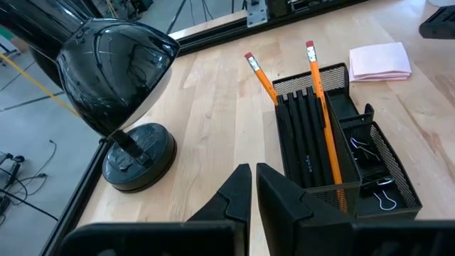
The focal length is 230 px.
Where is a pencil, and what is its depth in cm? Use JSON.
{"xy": [335, 169], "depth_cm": 20.2}
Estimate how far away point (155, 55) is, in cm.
21.7
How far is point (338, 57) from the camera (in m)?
0.409
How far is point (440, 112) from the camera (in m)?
0.281
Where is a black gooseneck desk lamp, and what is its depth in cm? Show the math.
Position in the image: (114, 55)
Edge pixels: (69, 97), (163, 33)
Apparent size = √((163 - 69)² + (97 - 33)²) = 114 px
True size ≈ 11.0 cm
Depth = focal length × true size / apparent size = 230 × 11.0 / 114 = 22.2 cm
